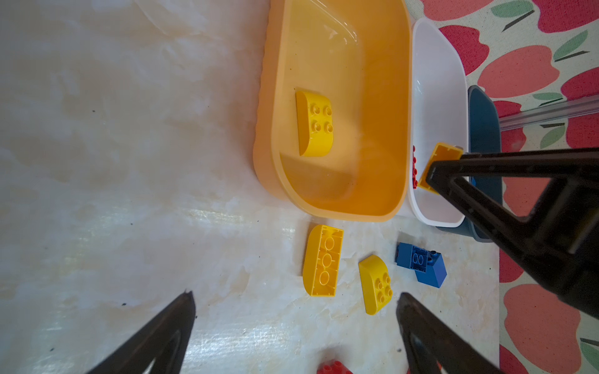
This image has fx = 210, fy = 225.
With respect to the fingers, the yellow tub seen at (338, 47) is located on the right.
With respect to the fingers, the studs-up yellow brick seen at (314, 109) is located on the right.
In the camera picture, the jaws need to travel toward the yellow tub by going up.
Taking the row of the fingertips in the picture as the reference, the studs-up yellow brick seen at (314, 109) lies above it.
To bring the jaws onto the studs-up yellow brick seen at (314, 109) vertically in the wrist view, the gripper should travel 2 inches up.
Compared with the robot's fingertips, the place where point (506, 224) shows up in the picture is higher.
